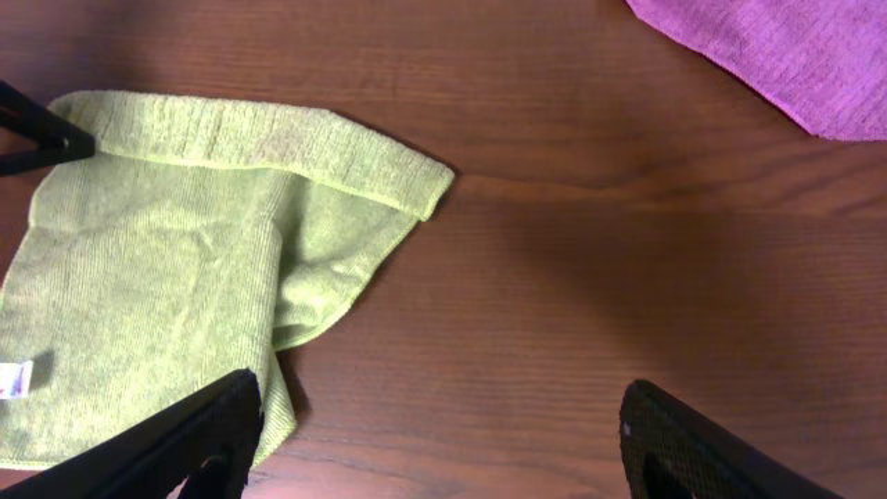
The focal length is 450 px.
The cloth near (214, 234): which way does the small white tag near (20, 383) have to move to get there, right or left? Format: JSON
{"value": "right"}
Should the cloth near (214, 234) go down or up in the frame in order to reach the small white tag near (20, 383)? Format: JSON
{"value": "down"}
